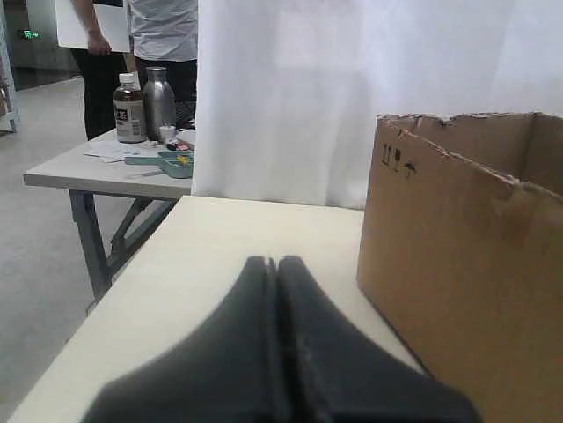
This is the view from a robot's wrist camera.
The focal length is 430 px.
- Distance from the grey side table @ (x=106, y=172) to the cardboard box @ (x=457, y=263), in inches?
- 27.6 inches.
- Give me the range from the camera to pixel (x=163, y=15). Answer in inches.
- 61.6 inches.
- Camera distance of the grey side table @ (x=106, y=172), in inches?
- 33.0 inches.
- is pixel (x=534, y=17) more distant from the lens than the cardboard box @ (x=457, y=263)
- Yes.
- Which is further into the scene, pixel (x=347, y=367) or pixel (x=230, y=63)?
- Pixel (x=230, y=63).
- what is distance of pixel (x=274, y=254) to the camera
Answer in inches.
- 22.5 inches.
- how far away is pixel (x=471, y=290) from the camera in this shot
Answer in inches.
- 12.3 inches.
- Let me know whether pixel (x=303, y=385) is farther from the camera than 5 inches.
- No.
